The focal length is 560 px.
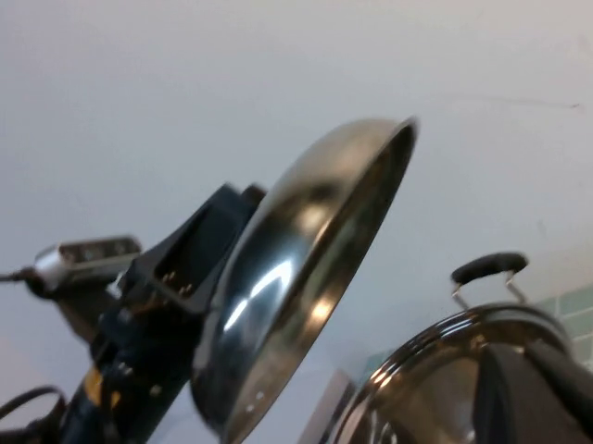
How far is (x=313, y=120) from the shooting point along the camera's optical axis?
0.656 m

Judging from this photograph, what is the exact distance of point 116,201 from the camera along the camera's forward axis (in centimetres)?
80.1

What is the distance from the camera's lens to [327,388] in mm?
811

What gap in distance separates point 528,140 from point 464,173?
77 mm

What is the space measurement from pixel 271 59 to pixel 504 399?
57.7cm

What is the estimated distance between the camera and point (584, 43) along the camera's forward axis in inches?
20.35

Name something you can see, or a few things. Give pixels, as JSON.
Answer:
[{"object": "tilted lid", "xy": [296, 278]}]

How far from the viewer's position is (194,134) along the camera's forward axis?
0.709 meters

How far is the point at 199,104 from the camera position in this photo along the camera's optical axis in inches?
26.88

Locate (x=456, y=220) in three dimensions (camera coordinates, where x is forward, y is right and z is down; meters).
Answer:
(0.695, 0.199, -0.017)

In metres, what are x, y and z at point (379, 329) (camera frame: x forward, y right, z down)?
(0.849, 0.128, 0.145)

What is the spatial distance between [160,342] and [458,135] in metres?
0.430

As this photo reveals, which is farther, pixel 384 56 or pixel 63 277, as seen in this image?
pixel 384 56

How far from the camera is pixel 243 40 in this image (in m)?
0.620

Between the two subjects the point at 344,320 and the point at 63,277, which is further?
the point at 344,320

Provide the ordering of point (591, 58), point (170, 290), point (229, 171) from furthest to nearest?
1. point (229, 171)
2. point (591, 58)
3. point (170, 290)

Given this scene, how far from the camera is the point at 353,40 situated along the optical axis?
1.932 feet

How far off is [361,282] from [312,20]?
371mm
